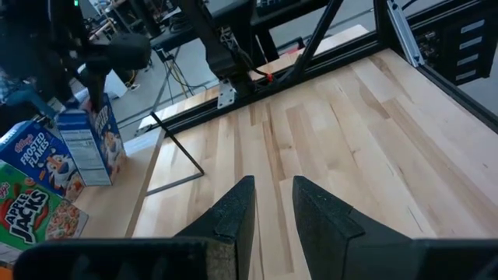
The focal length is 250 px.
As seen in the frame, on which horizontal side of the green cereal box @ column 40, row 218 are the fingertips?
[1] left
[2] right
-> [2]
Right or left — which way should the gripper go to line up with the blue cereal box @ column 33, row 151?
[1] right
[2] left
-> [2]
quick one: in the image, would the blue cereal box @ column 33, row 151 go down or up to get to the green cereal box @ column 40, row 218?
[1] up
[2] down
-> [2]
